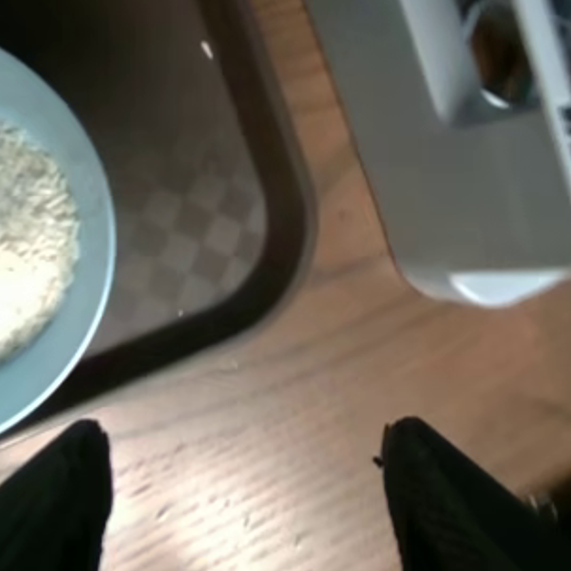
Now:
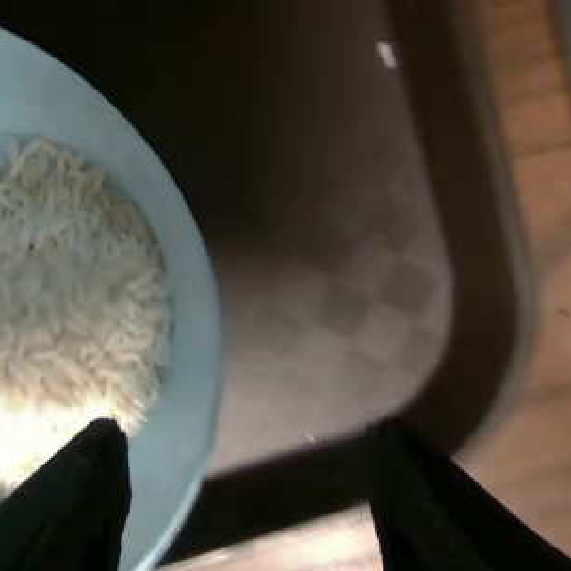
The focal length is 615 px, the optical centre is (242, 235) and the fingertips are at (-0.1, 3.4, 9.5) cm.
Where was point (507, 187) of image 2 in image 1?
[291, 135]
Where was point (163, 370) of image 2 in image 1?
[74, 260]
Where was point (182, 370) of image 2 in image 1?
[88, 259]
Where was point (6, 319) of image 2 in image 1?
out of view
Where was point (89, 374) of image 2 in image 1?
[25, 263]
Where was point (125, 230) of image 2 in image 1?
[40, 171]
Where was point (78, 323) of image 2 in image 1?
[14, 230]
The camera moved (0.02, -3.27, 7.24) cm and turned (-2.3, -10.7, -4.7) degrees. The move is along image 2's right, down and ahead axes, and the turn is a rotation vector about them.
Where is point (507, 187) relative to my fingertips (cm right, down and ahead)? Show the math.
Match in image 1: (291, 135)
Lens distortion: small
With the camera's turn undone = (291, 135) rotated by (2.3, 10.7, 4.7) degrees = (420, 115)
Shift in x = 420 − 507 = -87 px
Pixels from centre = 420 − 242 = 178 px
Depth = (focal length × move right − pixels from centre × move ahead) ÷ shift = (615 × 0.02 − 178 × 7.24) ÷ (-87) = (12.3 − 1288.72) ÷ (-87) = -1276.42 ÷ (-87) = 14.7 cm
Right of the camera = (x − centre x) × depth ÷ focal length = (507 − 242) × 14.7 ÷ 615 = 6.3 cm
Down from the camera = (y − centre y) × depth ÷ focal length = (187 − 235) × 14.7 ÷ 615 = -1.1 cm
From the fingertips = (right, down, depth) − fingertips = (6.3, -1.1, 14.7) − (-0.1, 3.4, 9.5) = (6.4, -4.5, 5.2) cm
Would closing now pinch that exact spot? no
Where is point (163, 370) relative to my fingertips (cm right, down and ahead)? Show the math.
Match in image 1: (74, 260)
Lens distortion: small
With the camera's turn undone = (74, 260) rotated by (2.3, 10.7, 4.7) degrees = (192, 226)
Shift in y = 226 − 370 = -144 px
Pixels from centre = 226 − 235 = -9 px
Depth = (focal length × move down − pixels from centre × move ahead) ÷ shift = (615 × (-3.27) − (-9) × 7.24) ÷ (-144) = (-2011.05 − (-65.16)) ÷ (-144) = -1945.89 ÷ (-144) = 13.5 cm
Right of the camera = (x − centre x) × depth ÷ focal length = (163 − 242) × 13.5 ÷ 615 = -1.7 cm
Down from the camera = (y − centre y) × depth ÷ focal length = (370 − 235) × 13.5 ÷ 615 = 3.0 cm
From the fingertips = (right, down, depth) − fingertips = (-1.7, 3.0, 13.5) − (-0.1, 3.4, 9.5) = (-1.6, -0.4, 4.0) cm
Would closing now pinch that exact spot? no
